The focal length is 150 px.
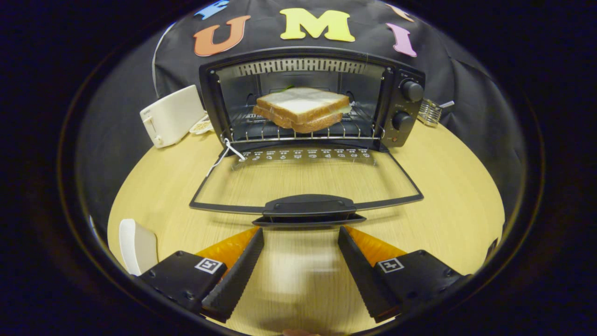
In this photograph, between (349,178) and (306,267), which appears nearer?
(306,267)

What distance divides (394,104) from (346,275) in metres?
0.264

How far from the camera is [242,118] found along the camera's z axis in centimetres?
26.5

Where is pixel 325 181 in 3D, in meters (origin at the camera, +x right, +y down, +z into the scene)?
(0.032, 0.019, 0.204)

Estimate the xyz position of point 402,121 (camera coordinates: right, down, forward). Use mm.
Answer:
(160, -89, 188)

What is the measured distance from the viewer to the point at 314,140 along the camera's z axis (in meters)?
0.257

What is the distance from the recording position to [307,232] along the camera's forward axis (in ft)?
0.483

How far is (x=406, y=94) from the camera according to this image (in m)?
0.154

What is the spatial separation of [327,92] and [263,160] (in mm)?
167

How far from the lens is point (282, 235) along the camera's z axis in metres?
0.145

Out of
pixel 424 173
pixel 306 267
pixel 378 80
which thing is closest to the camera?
pixel 306 267

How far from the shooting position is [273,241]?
0.139 meters

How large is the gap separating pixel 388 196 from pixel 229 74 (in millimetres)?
318

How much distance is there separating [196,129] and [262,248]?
1.323ft

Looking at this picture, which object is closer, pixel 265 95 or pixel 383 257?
pixel 383 257

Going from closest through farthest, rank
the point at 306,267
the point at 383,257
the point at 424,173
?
the point at 383,257, the point at 306,267, the point at 424,173

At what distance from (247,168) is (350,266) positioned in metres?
0.203

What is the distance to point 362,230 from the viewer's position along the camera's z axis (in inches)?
5.66

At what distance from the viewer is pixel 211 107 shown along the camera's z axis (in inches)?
7.15

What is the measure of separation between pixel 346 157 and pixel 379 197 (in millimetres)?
103

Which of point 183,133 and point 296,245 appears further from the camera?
point 183,133

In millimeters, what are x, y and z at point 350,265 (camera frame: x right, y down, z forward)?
(39, 90, 94)

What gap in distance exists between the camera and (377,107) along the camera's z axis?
7.71 inches
